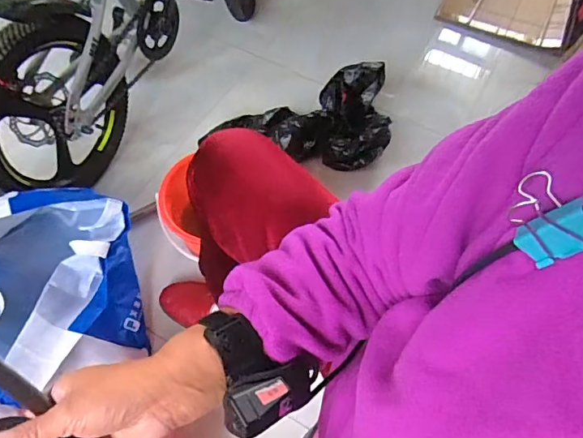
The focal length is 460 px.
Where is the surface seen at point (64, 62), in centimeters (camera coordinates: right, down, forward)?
(-52.2, -35.8, 106.8)

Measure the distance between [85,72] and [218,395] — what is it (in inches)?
29.40

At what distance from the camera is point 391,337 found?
1.132 ft

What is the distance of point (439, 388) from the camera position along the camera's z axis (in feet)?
0.800

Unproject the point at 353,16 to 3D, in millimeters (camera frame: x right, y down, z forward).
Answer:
(196, -648, 1533)

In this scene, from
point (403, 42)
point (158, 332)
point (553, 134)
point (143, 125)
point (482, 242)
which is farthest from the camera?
point (403, 42)

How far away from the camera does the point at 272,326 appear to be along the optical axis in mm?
359

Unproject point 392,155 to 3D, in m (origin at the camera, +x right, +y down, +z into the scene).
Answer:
(0.245, -0.152, 1.144)

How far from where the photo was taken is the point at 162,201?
0.862m

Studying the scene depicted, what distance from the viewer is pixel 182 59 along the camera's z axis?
1335 millimetres

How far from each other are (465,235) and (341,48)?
143.1 cm

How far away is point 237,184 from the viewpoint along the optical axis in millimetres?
541

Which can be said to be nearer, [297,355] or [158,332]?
[297,355]

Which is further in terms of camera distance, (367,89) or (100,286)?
(367,89)

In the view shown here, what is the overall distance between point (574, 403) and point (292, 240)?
25.3 cm

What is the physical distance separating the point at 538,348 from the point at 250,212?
1.199 feet

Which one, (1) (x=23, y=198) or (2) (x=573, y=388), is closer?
(2) (x=573, y=388)

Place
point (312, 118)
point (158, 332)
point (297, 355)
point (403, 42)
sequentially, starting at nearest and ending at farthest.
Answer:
1. point (297, 355)
2. point (158, 332)
3. point (312, 118)
4. point (403, 42)

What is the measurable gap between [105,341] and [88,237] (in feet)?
0.643

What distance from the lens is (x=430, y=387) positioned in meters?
0.248

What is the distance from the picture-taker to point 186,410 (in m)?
0.345

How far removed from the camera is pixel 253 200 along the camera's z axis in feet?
1.765

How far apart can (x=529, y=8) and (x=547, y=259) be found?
1646 millimetres
